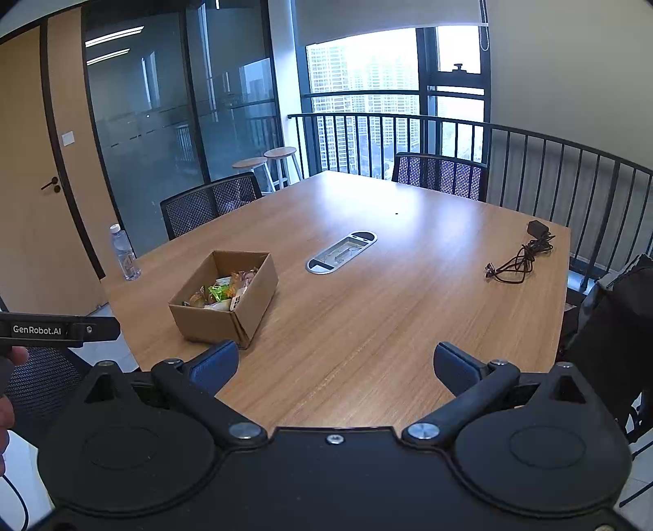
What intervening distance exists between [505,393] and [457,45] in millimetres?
2341

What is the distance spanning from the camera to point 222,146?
7.711ft

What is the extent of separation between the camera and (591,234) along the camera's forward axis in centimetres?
138.0

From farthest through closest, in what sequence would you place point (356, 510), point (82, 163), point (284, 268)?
point (82, 163)
point (284, 268)
point (356, 510)

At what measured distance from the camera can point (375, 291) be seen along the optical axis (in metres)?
0.682

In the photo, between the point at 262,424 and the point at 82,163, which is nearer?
the point at 262,424

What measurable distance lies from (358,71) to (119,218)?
225.3 cm

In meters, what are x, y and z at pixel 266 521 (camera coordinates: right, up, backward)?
(-0.010, -0.038, -0.034)

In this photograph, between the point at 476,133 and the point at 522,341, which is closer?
the point at 522,341

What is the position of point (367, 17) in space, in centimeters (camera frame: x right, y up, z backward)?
(25.4, 195.4, -175.0)

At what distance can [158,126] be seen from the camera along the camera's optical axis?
186.3 centimetres

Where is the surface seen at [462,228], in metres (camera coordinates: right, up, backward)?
(0.404, 0.134, -0.901)

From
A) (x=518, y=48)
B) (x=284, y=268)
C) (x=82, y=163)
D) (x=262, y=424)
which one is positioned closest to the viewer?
(x=262, y=424)

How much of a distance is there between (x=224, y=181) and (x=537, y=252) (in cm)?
124.9

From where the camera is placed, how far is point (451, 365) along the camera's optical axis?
0.109m

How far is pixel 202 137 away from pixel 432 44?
1.934 m

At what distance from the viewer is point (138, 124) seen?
5.667 feet

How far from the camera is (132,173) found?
1830mm

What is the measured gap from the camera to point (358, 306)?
64.6cm

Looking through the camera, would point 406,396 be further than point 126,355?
No

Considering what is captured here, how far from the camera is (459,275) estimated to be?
2.303ft

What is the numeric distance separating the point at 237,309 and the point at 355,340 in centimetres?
22.4

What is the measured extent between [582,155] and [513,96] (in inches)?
22.25
